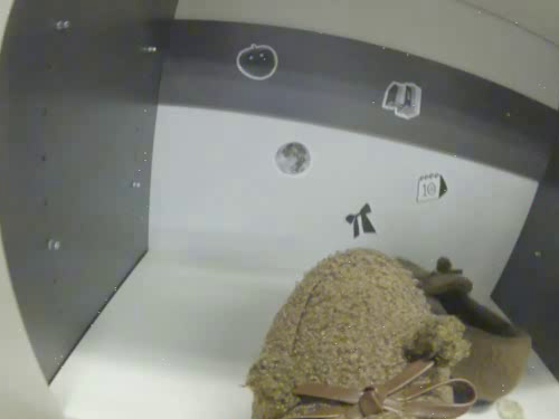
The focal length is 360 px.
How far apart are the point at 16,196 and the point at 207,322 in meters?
0.185

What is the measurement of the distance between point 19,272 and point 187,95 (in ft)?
0.785

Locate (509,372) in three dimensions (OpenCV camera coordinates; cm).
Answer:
(17.9, 13.4, 20.4)

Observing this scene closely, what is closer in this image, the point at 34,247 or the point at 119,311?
the point at 34,247

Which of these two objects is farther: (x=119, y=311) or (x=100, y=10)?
(x=119, y=311)

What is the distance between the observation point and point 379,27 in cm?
29.8

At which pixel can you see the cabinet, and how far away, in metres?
(82,175), 0.196 metres

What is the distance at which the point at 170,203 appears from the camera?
349 millimetres

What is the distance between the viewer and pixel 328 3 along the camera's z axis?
0.288 meters

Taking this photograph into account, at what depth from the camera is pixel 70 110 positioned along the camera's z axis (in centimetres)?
16.5

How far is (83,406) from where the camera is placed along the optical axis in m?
0.158

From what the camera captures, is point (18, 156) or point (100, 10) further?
point (100, 10)

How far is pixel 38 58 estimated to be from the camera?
0.397 feet

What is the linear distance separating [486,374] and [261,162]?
0.944 feet

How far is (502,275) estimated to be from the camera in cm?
39.8

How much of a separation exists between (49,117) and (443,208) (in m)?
0.367

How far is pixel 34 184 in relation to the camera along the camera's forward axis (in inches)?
5.62

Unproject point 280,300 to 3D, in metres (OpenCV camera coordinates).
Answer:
(0.001, 0.093, 0.313)
